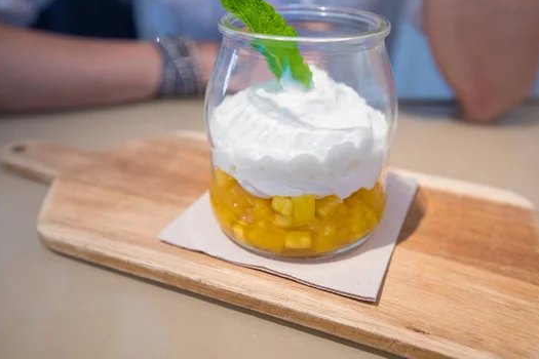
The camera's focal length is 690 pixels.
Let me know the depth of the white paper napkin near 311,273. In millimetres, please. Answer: 285 mm
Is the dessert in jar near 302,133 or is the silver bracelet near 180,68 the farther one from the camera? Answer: the silver bracelet
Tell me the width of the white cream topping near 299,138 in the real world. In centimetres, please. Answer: 7.0 cm
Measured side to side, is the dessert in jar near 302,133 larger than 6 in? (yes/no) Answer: no
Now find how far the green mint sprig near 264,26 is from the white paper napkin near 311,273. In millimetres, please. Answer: 103 mm
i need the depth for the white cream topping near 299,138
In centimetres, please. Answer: 27.4 cm
